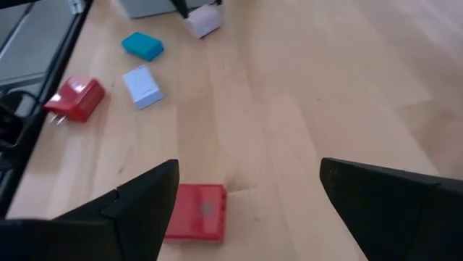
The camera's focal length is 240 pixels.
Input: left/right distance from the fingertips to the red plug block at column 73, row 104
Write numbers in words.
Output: left: twenty-one centimetres
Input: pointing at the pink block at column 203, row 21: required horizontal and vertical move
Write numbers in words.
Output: left: five centimetres, up: eight centimetres
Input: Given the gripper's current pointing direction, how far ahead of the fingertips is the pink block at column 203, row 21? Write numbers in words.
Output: twenty-nine centimetres
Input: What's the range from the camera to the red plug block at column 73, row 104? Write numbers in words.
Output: twenty-nine centimetres
